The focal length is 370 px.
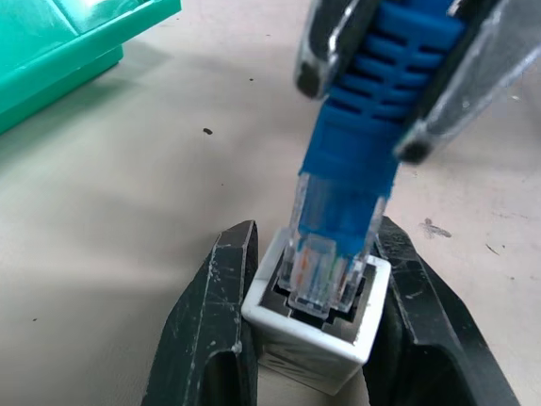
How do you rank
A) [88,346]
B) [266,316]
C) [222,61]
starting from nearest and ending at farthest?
1. [266,316]
2. [88,346]
3. [222,61]

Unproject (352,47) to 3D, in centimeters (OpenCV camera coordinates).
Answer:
(1.1, -2.1, 5.1)

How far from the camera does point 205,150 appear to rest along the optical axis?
0.432 ft

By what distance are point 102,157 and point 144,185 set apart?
0.022 meters

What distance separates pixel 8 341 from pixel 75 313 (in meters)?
0.016

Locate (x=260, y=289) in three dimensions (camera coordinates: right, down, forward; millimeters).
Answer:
(-2, 16, 66)

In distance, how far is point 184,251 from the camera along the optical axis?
0.341 ft

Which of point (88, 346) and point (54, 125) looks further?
point (54, 125)

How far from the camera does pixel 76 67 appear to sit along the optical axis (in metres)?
0.136

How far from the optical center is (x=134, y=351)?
0.086 meters

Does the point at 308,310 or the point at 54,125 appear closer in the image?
the point at 308,310

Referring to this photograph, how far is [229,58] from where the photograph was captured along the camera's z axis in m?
0.175

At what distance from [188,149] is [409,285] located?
0.091 m

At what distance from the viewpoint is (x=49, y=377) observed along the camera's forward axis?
82 mm

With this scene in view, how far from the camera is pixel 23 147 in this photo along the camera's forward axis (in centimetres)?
13.0

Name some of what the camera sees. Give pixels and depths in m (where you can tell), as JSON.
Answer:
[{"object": "white coupler", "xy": [319, 327], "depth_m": 0.063}, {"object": "blue cable", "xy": [355, 142]}]

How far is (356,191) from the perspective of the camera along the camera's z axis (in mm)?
62

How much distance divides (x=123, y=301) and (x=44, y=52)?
0.298 ft
